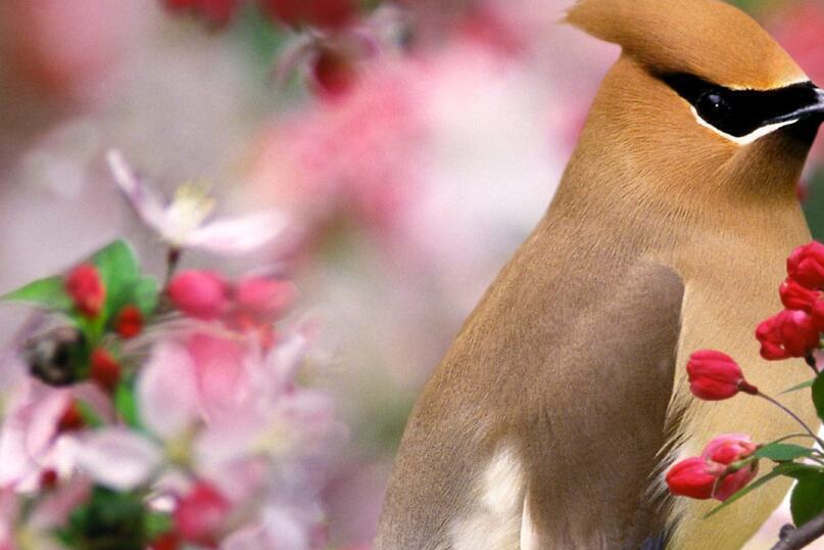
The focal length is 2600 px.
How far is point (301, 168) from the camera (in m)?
0.641
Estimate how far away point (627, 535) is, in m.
0.444
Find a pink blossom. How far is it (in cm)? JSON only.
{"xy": [194, 217], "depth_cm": 48.7}
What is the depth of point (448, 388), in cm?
44.9
